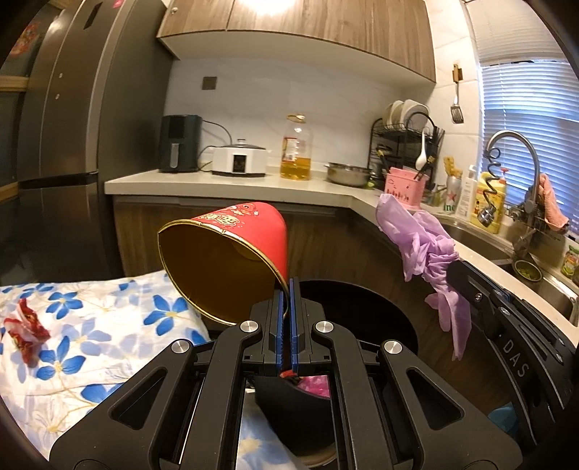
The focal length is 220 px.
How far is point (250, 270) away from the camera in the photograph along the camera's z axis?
17.3cm

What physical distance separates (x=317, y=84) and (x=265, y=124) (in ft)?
1.411

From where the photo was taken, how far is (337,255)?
87.6 centimetres

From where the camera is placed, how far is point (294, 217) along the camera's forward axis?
814 mm

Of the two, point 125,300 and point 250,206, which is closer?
point 250,206

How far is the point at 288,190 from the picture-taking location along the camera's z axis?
0.762 metres

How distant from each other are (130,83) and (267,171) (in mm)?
918

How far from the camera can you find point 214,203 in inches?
29.85

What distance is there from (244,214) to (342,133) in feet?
4.363

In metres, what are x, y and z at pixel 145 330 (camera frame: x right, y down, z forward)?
(-0.235, 0.165, 0.282)

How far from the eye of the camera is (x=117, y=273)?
2.497 feet

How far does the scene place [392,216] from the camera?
16.3 centimetres

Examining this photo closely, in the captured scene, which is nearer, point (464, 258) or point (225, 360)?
point (225, 360)

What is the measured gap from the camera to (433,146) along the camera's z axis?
92.9cm

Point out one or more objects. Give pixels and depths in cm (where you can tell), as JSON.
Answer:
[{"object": "red paper cup", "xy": [232, 260], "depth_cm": 17.3}, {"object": "curved pale stone counter", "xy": [253, 184], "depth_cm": 76.8}, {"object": "crumpled red wrapper", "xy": [27, 325]}, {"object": "bag", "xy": [423, 250], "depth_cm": 14.7}, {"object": "round black trash bin", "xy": [380, 315], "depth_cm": 32.1}]

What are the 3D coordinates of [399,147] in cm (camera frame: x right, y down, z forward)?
(71.1, -52.8, 120.3)

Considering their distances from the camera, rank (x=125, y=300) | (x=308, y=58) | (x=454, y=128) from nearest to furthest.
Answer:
1. (x=125, y=300)
2. (x=454, y=128)
3. (x=308, y=58)

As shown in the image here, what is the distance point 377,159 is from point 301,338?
57.01 inches
